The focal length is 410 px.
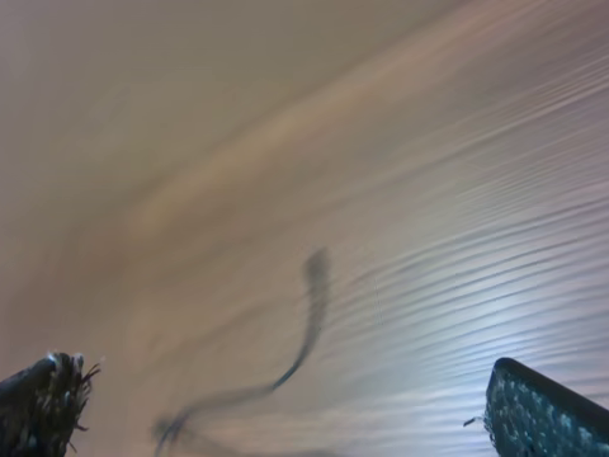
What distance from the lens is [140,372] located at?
1.790 feet

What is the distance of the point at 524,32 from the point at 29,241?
2.789 feet

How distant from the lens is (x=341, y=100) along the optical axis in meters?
0.51

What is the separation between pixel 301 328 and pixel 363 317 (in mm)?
71

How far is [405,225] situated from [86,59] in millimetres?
391

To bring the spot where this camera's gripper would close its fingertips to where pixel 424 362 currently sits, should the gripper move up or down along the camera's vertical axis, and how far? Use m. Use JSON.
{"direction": "down", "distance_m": 0.083}

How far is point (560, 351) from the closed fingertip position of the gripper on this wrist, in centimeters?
30.3

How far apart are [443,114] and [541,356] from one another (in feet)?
0.80

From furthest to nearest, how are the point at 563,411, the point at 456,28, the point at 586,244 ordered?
1. the point at 456,28
2. the point at 586,244
3. the point at 563,411

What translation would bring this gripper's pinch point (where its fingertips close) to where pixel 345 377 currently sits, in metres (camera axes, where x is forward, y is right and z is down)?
(0.302, 0.043, 0.109)

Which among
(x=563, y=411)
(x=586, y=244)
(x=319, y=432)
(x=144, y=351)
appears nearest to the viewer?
(x=563, y=411)

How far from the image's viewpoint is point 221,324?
0.50 meters

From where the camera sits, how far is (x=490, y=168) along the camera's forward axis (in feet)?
1.27

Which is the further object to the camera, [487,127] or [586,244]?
[487,127]

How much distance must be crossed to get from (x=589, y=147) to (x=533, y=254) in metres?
0.10

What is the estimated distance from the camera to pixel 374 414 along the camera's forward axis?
0.37 metres

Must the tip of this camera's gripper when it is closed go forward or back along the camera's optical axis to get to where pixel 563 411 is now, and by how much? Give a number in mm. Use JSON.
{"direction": "back", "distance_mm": 22}

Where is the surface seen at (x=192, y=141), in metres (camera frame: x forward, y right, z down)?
(0.591, -0.163, -0.126)

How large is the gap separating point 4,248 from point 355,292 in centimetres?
72.0

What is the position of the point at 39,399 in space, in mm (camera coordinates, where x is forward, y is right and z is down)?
(76, -51, 33)

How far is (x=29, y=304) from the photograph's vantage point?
0.76 meters

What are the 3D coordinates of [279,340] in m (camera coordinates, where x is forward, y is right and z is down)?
(0.448, -0.027, 0.122)

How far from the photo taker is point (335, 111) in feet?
1.67

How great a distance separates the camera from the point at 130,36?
43.0 cm

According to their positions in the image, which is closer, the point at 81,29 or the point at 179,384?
the point at 81,29

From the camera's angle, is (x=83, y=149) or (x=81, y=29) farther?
(x=83, y=149)

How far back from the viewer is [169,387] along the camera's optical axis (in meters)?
0.51
